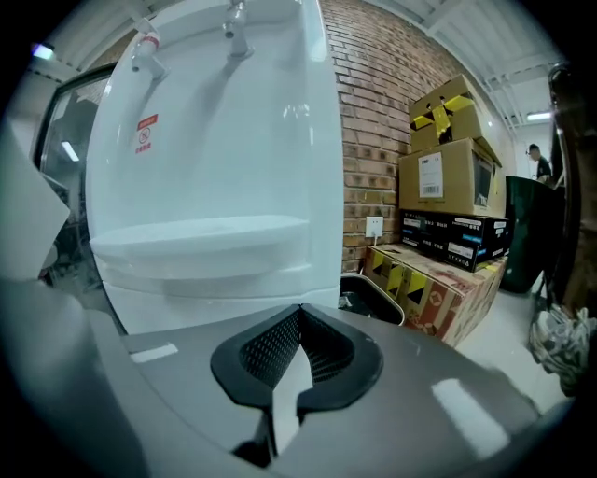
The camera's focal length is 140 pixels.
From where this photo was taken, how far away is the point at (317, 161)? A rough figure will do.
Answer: 10 cm
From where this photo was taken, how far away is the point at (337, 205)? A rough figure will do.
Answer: 10 cm
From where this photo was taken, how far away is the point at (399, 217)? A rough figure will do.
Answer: 58 cm
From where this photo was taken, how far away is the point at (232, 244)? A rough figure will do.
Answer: 9 cm
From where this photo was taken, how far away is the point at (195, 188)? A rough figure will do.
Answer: 11 cm
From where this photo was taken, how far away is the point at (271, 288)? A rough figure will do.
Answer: 10 cm
